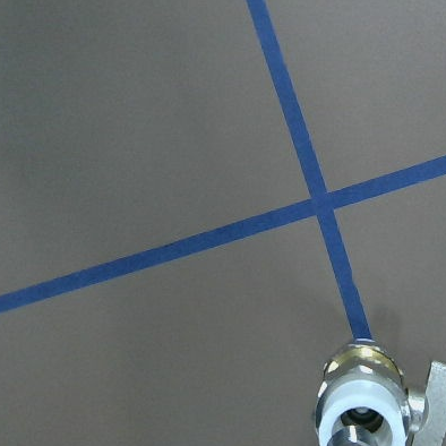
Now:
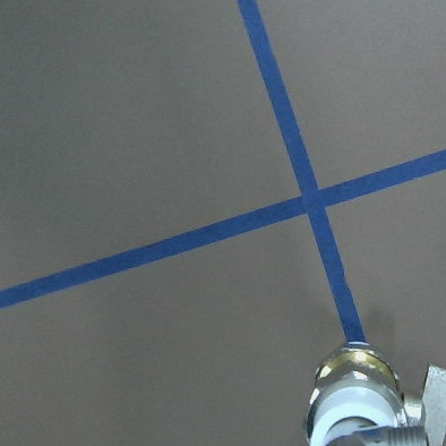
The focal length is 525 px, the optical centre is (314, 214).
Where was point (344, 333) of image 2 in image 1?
[351, 330]
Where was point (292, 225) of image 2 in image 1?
[302, 227]
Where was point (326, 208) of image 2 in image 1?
[335, 211]
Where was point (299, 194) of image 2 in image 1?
[308, 196]
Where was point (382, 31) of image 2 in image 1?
[388, 40]
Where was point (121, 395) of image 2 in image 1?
[138, 389]
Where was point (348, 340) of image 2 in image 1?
[354, 337]
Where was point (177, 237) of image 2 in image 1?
[191, 237]
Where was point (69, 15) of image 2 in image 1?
[90, 25]
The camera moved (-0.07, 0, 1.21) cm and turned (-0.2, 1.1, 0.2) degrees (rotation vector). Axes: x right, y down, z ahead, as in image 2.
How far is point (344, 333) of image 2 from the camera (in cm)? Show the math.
Match in image 1: (351, 330)
Lens distortion: small
Without the rotation = (351, 330) rotated by (0.2, -1.1, -0.2) degrees = (341, 328)
Parallax in y = 328 - 333 = -5 px, too small to triangulate
Estimated depth ~ 28.8 cm
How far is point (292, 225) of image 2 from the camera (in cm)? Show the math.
Match in image 1: (302, 227)
Lens distortion: small
Without the rotation = (302, 227) rotated by (0.2, -1.1, -0.2) degrees = (292, 225)
Parallax in x = 292 - 292 = 0 px, too small to triangulate
Estimated depth ~ 29.2 cm
